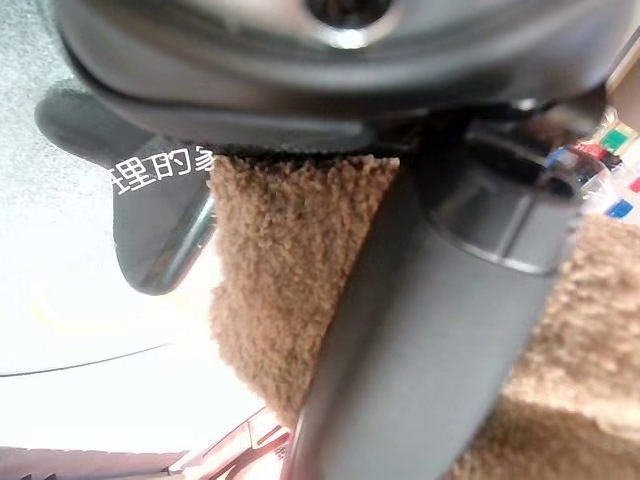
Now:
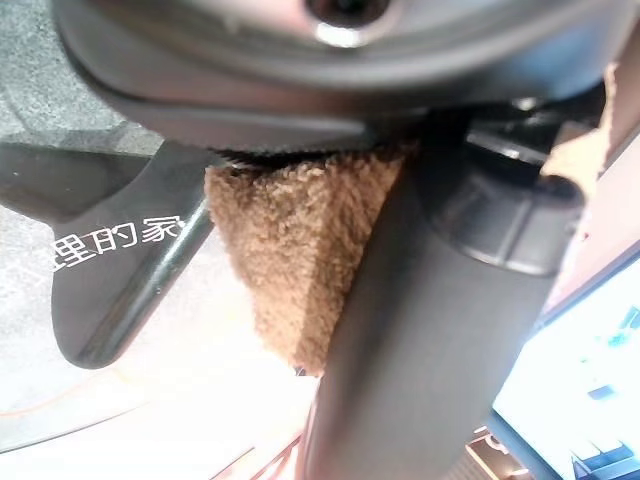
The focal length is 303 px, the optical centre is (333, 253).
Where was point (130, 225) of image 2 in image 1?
[184, 151]
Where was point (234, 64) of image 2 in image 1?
on the gripper
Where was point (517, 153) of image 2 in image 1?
moved
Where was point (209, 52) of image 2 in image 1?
on the gripper
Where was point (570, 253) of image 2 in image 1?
on the gripper
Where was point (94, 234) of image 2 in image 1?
[153, 158]
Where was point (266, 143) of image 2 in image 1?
on the gripper
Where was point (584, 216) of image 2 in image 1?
on the gripper
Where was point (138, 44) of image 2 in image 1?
on the gripper
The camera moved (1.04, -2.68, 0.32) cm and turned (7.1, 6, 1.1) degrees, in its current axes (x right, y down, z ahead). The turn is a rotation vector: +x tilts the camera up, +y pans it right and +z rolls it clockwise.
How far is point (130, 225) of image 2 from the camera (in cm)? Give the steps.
Match in image 1: (184, 151)
Lens distortion: small
Without the rotation = (184, 151) rotated by (-7.1, -6, -1.1) degrees = (147, 190)
Shift in y = 190 − 225 = -35 px
Pixels from centre = 190 − 253 = -63 px
Depth = (focal length × move down − pixels from centre × move ahead) ÷ shift = (303 × (-2.68) − (-63) × 0.32) ÷ (-35) = (-812.04 − (-20.16)) ÷ (-35) = -791.88 ÷ (-35) = 22.6 cm
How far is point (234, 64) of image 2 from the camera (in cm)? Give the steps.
Match in image 1: it moves with the camera, so can't triangulate
Estimated depth ≈ 4.5 cm
